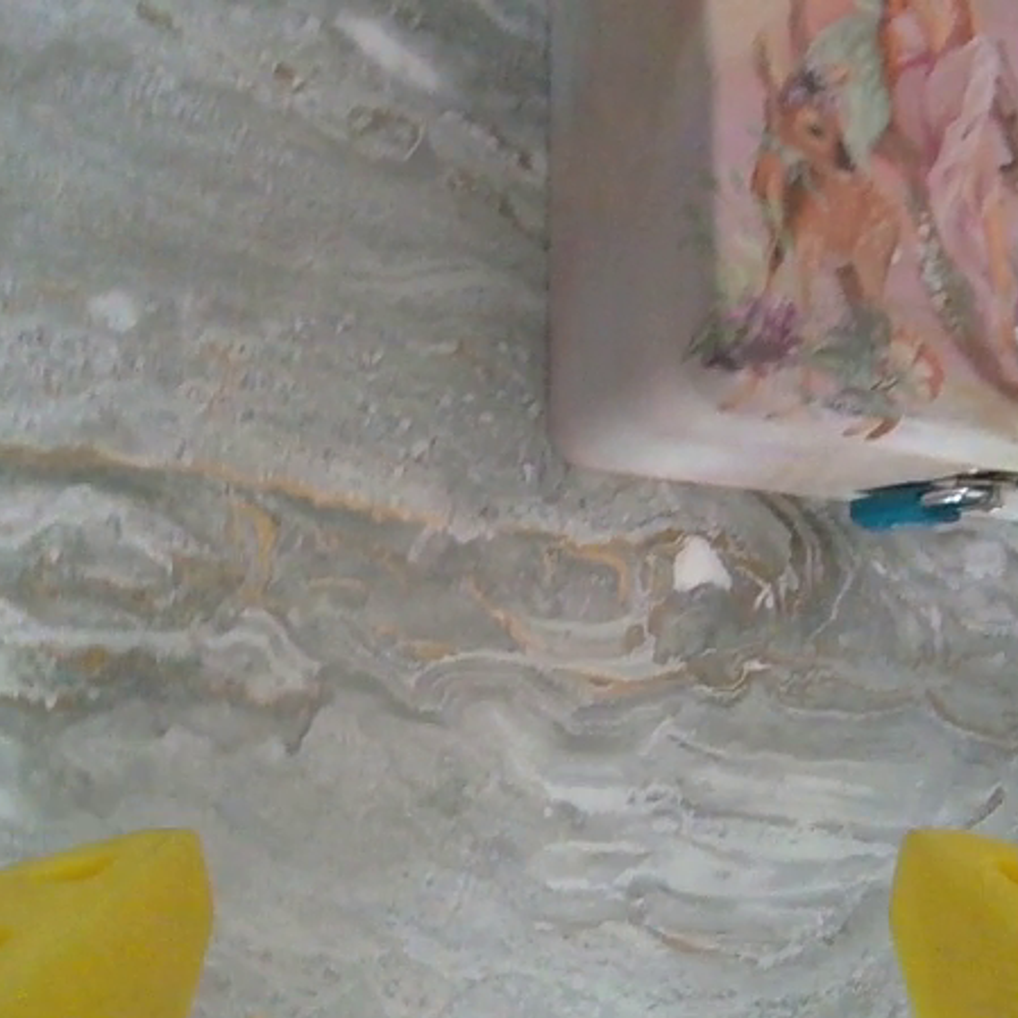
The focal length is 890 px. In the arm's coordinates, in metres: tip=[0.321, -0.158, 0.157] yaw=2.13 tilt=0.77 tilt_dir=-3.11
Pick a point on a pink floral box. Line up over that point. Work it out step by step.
Pink floral box: pixel (876, 243)
Going straight down, the gripper lands at: (298, 789)
Gap right in the image ≈ 0.113 m
Gap up in the image ≈ 0.128 m
Image right, in the arm's axes = (cos(yaw), sin(yaw)) = (cos(2.13), sin(2.13)) = (-0.531, 0.848)
Image up, in the arm's axes = (-sin(yaw), cos(yaw)) = (-0.848, -0.531)
Move = gap right × image right + gap up × image up = 0.113 × (-0.531, 0.848) + 0.128 × (-0.848, -0.531) = (-0.169, 0.028) m
Target = tip + move = (0.321, -0.158) + (-0.169, 0.028) = (0.152, -0.130) m
Distance to move = √((-0.169)² + 0.028²) = 0.171 m
Lined up before moving (within 0.02 m)? 0.171 ≥ 0.02, so no
